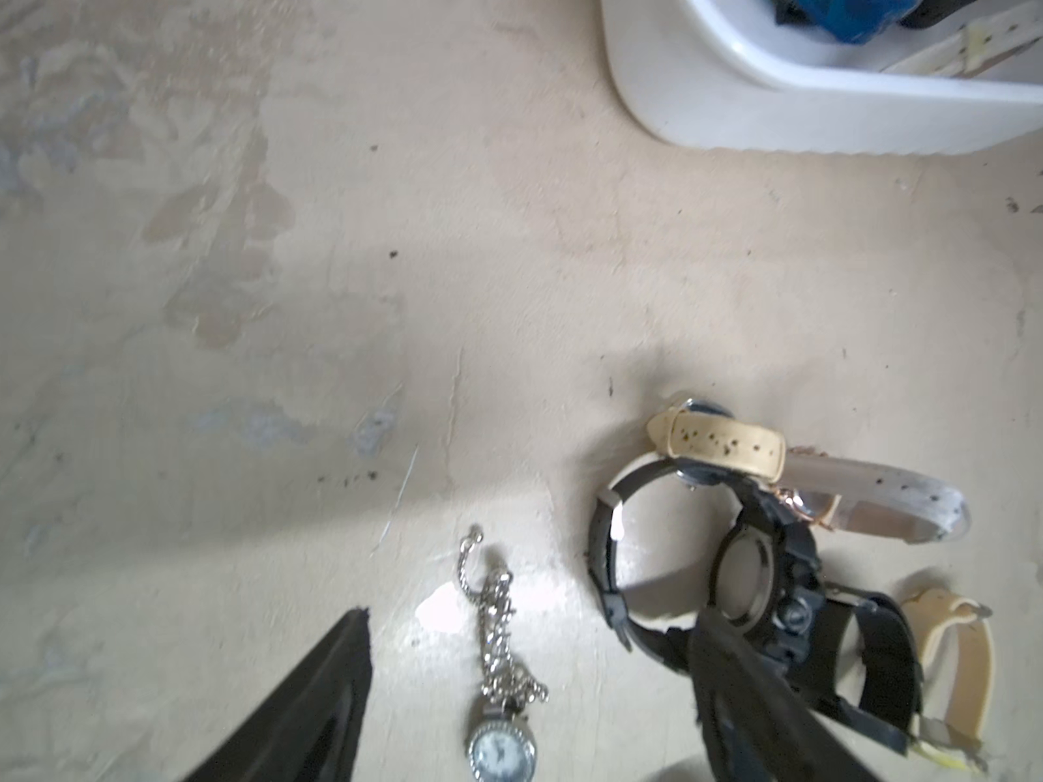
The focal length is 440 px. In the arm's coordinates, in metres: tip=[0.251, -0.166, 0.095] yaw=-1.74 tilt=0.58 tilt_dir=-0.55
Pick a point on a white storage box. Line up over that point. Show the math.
White storage box: at (721, 79)
Spot straight below the gripper: (487, 531)
Gap right in the picture ≈ 0.065 m
Gap up in the picture ≈ 0.139 m
Picture right, in the arm's axes = (cos(yaw), sin(yaw)) = (cos(-1.74), sin(-1.74)) = (-0.168, -0.986)
Picture up, in the arm's axes = (-sin(yaw), cos(yaw)) = (0.986, -0.168)
Move = gap right × picture right + gap up × picture up = 0.065 × (-0.168, -0.986) + 0.139 × (0.986, -0.168) = (0.126, -0.087) m
New position = tip + move = (0.251, -0.166) + (0.126, -0.087) = (0.377, -0.253) m
Distance to move = √(0.126² + (-0.087)²) = 0.153 m
Lined up to begin with (within 0.02 m)? 0.153 ≥ 0.02, so no
